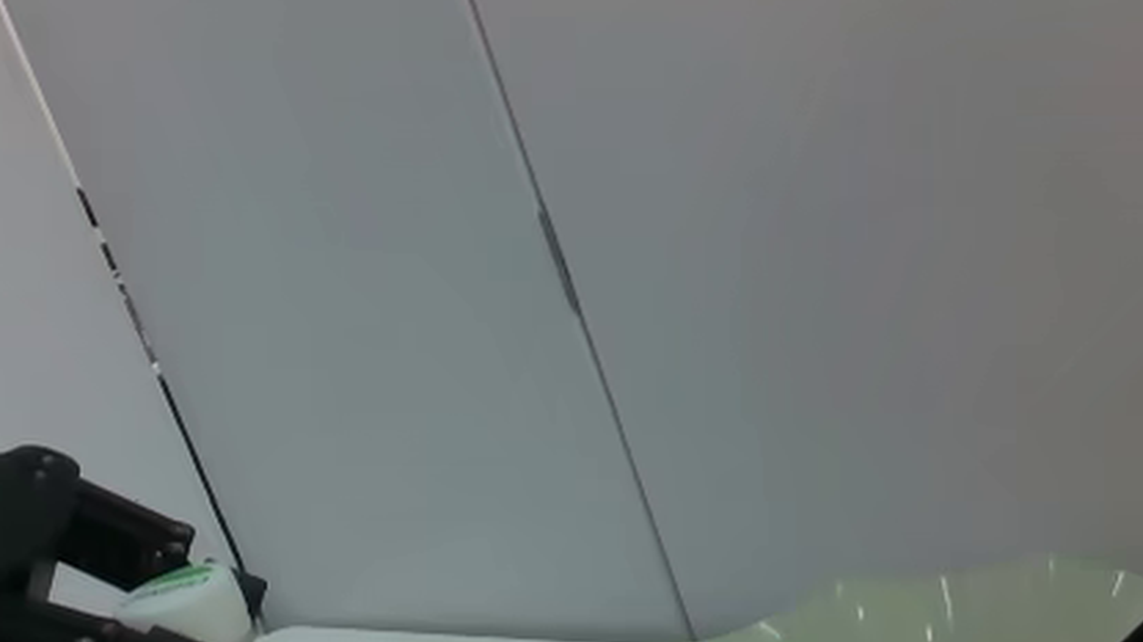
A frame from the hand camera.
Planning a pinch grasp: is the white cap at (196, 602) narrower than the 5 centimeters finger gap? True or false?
true
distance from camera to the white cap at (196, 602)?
42.0 centimeters
